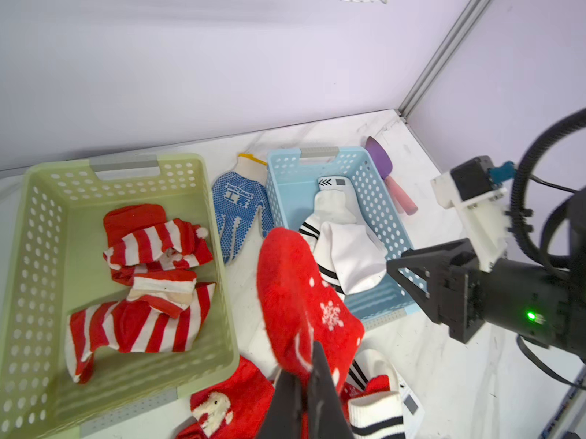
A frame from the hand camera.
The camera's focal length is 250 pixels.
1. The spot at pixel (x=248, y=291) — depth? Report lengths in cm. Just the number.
40.2
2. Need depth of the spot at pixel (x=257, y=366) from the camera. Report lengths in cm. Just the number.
36.2
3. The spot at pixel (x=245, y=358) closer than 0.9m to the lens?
Yes.
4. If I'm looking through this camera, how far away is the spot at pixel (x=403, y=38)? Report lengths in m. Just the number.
0.533
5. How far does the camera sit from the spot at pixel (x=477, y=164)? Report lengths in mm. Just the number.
202
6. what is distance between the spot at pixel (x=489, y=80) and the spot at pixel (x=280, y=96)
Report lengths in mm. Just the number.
487
